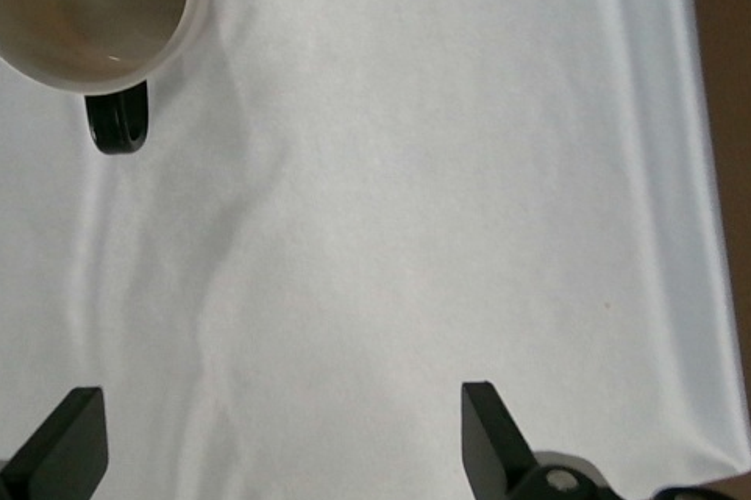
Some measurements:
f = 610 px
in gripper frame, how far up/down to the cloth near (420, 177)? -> Up by 1.4 in.
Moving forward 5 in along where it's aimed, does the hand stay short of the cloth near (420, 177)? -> Yes.
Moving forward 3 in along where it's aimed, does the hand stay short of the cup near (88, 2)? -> Yes.
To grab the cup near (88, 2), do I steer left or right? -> Left.
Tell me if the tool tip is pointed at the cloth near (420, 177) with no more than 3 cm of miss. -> No.
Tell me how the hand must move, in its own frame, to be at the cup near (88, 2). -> Left by 4.4 in, up by 5.1 in and forward by 6.6 in.
